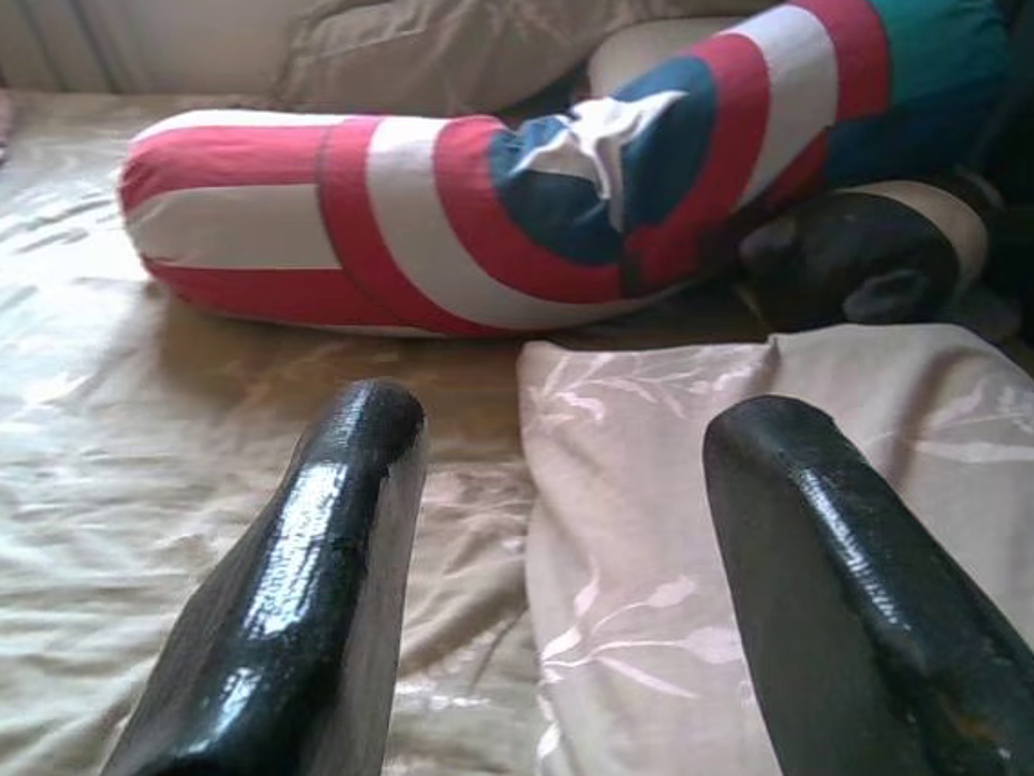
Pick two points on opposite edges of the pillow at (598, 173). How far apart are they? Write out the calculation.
Actual span ≈ 80.5 cm
Endpoints: (149, 268), (1001, 88)
Apparent span = √((1001 − 149)² + (268 − 88)²) = 871 px
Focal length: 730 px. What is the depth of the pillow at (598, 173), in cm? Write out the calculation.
Distance from the camera = focal length × actual span ÷ apparent span = 730 × 80.5 ÷ 871 = 67.5 cm
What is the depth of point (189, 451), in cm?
62.8
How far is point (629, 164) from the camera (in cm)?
63.4
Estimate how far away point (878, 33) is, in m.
0.616
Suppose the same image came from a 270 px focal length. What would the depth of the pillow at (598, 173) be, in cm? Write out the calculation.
Distance from the camera = focal length × actual span ÷ apparent span = 270 × 80.5 ÷ 871 = 25.0 cm
